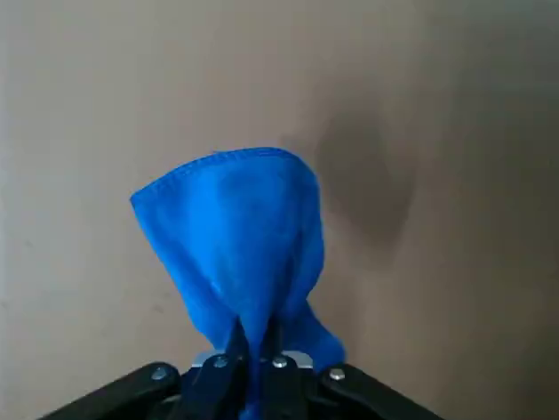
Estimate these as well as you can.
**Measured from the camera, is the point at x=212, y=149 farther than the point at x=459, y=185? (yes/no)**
No.

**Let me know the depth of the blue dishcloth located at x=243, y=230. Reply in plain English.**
15.2 centimeters from the camera.

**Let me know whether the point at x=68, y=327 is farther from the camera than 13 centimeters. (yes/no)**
Yes.

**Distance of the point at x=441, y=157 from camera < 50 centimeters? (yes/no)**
Yes.

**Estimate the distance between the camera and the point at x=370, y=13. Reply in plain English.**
It's 31.0 centimeters away.

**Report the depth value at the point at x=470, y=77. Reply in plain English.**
The point at x=470, y=77 sits about 34.7 centimeters away.

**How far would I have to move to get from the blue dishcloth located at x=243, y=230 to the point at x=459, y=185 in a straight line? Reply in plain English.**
About 30.3 centimeters, straight-line.

